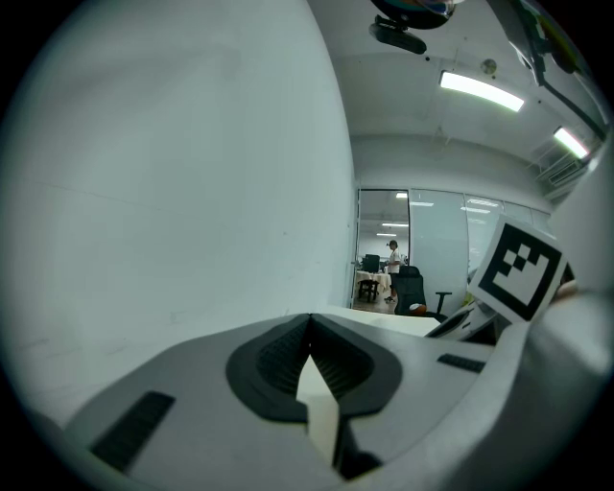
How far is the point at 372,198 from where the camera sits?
2.303 m

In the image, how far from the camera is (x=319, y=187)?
53.5cm

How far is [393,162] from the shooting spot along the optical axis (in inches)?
78.02

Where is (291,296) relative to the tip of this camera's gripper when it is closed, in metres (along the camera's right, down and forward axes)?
(-0.050, 0.082, 0.255)

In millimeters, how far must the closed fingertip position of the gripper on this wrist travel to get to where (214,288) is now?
138

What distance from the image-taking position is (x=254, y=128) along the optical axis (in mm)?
198

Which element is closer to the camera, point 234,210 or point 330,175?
point 234,210

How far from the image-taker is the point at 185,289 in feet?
0.418

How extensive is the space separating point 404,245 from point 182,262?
2.970 metres

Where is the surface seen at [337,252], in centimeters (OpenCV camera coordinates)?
(20.0, 5.1, 95.4)

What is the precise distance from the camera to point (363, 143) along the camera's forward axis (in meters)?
2.100

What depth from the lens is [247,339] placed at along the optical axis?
67mm

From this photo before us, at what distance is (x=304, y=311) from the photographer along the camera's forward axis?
46.3 centimetres

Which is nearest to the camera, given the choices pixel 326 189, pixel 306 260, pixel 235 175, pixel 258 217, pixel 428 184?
pixel 235 175

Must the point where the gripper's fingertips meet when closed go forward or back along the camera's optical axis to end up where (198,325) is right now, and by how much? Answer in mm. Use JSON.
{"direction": "forward", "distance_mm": 27}

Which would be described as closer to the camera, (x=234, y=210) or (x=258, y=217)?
(x=234, y=210)

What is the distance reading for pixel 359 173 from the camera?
2146 millimetres

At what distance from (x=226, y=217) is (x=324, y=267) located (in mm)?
542

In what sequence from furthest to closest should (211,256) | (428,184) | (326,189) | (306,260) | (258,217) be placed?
(428,184), (326,189), (306,260), (258,217), (211,256)

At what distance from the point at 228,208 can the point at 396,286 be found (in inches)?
80.48

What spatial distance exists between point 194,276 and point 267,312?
17.1cm

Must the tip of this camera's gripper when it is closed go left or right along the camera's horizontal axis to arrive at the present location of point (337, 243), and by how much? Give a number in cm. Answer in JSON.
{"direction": "right", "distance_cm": 18.7}

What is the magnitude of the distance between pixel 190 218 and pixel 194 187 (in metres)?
0.035

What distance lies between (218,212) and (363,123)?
2794 mm

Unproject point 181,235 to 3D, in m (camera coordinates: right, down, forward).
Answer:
(-0.131, -0.010, 0.123)

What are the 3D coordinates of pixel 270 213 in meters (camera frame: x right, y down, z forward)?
(-0.071, -0.060, 0.265)
